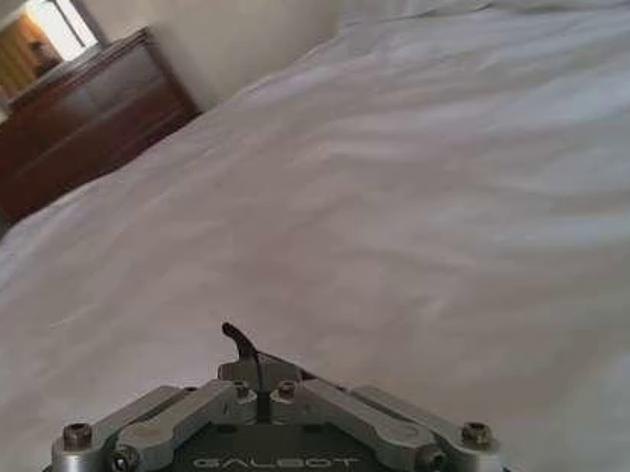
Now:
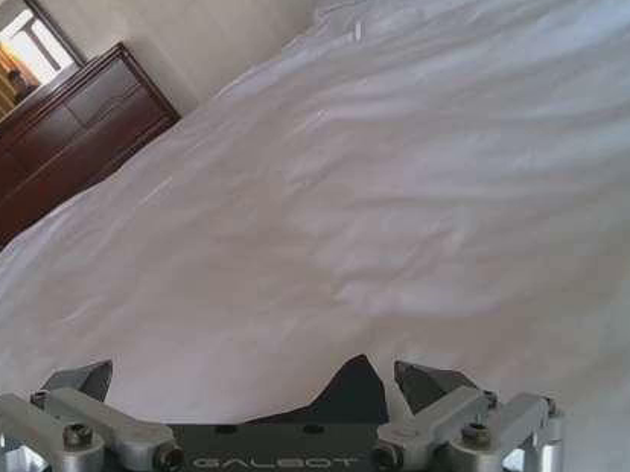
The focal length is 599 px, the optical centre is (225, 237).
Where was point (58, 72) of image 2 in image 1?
[80, 50]
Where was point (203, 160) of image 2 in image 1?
[210, 172]
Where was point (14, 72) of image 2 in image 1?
[37, 43]
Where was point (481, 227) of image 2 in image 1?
[460, 300]
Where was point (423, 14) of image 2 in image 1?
[440, 50]
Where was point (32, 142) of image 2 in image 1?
[48, 120]
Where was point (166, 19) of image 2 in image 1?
[192, 7]
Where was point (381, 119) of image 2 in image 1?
[383, 163]
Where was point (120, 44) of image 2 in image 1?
[143, 31]
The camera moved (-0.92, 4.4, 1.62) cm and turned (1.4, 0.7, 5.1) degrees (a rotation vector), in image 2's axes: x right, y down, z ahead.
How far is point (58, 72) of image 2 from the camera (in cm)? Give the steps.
Same point in image 1: (80, 50)
Lens distortion: small
With the camera's turn undone = (80, 50) rotated by (-1.4, -0.7, -5.1) degrees = (58, 79)
Shift in y = 79 - 72 = 7 px, too small to triangulate
Estimated depth: about 320.8 cm
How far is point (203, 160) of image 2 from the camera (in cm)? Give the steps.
Same point in image 1: (210, 172)
Lens distortion: small
With the camera's turn undone = (210, 172) rotated by (-1.4, -0.7, -5.1) degrees = (198, 189)
Shift in y = 189 - 160 = 29 px
Pixels from centre = 189 - 237 = -48 px
Depth = (focal length * move down - pixels from centre * move ahead) / shift = (599 * 4.4 - (-48) * 1.62) / 29 = (2635.6 - (-77.76)) / 29 = 2713.36 / 29 = 93.6 cm
